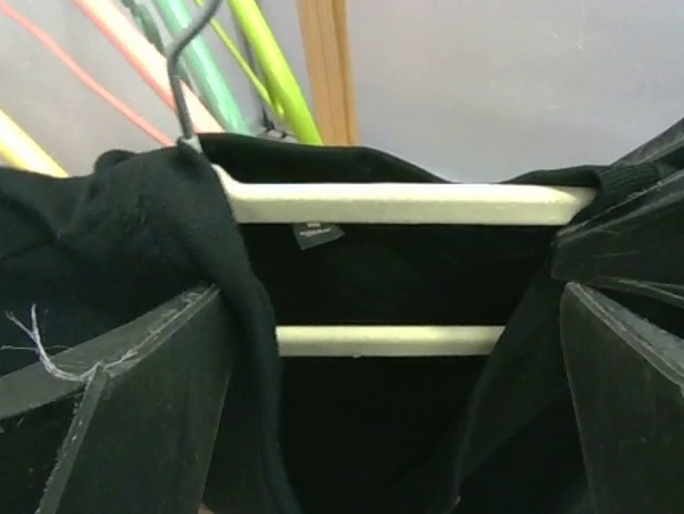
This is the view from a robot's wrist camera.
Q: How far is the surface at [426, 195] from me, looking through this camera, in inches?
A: approximately 6.1 inches
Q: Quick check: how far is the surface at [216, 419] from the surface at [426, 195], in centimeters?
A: approximately 7.1 centimeters
